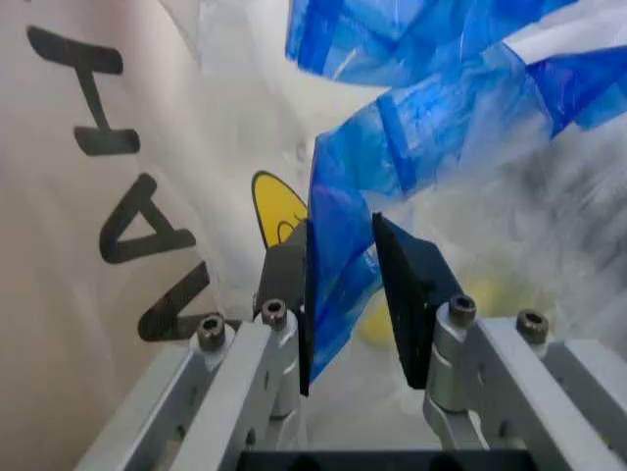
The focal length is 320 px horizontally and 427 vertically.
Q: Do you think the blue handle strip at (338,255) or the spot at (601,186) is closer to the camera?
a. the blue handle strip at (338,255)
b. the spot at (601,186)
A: a. the blue handle strip at (338,255)
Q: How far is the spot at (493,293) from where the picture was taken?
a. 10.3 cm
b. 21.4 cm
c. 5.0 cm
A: b. 21.4 cm
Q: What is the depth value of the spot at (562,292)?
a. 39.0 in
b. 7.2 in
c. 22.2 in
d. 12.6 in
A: b. 7.2 in
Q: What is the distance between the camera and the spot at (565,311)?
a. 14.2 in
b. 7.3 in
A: b. 7.3 in
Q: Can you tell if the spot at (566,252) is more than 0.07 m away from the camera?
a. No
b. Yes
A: b. Yes
